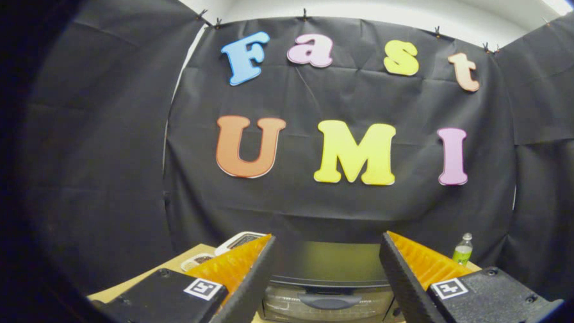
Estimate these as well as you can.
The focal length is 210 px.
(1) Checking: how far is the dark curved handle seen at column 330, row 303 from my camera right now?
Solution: roughly 27.0 centimetres
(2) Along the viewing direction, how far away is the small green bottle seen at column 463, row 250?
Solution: roughly 38.1 centimetres
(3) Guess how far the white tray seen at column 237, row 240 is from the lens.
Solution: roughly 55.0 centimetres
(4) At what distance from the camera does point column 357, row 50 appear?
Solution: roughly 88.8 centimetres
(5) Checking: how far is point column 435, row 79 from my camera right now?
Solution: roughly 79.5 centimetres
